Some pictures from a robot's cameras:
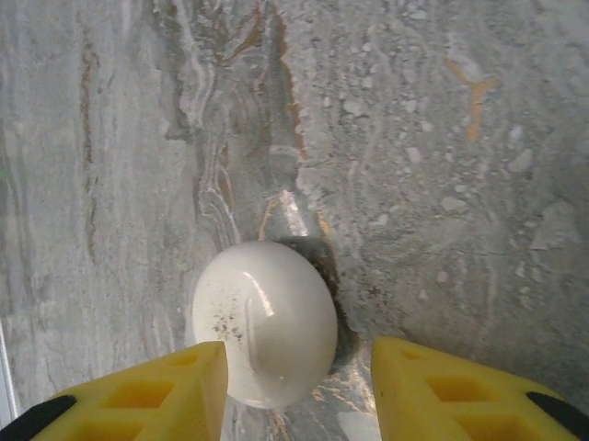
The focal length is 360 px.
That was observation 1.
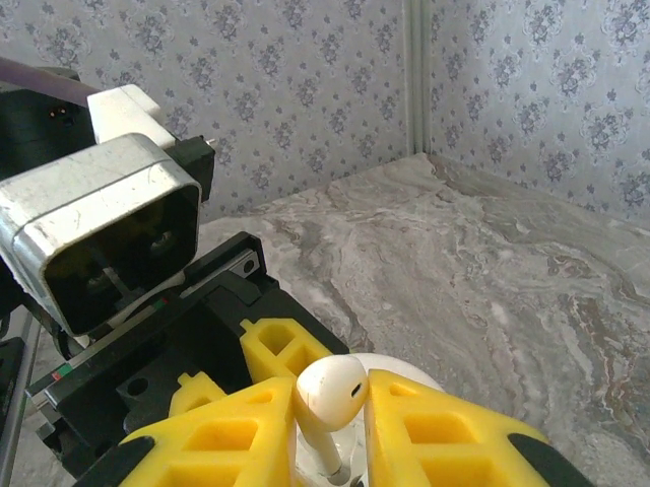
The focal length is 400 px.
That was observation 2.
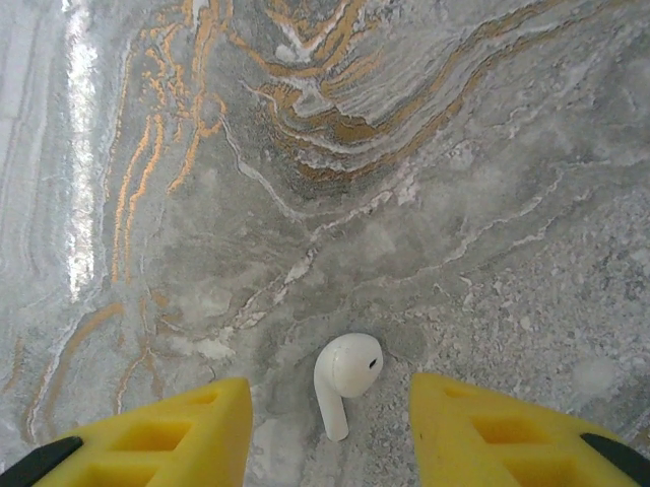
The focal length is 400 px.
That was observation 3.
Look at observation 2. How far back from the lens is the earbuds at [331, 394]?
roughly 84 mm

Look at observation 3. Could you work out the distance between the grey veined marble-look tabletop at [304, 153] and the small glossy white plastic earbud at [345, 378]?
roughly 59 mm

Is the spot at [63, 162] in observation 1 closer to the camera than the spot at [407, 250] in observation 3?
no

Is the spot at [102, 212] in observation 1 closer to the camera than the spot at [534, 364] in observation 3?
no

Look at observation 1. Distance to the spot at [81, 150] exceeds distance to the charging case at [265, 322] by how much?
roughly 100 mm

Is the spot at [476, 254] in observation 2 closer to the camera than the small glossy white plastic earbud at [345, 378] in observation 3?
no

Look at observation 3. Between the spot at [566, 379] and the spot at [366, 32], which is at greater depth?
the spot at [566, 379]

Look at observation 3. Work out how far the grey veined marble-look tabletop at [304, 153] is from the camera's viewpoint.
roughly 95 mm

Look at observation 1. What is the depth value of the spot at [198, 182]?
roughly 140 mm

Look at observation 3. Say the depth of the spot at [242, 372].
roughly 108 mm

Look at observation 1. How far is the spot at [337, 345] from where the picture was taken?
roughly 107 mm

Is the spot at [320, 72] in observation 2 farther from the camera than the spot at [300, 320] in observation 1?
yes

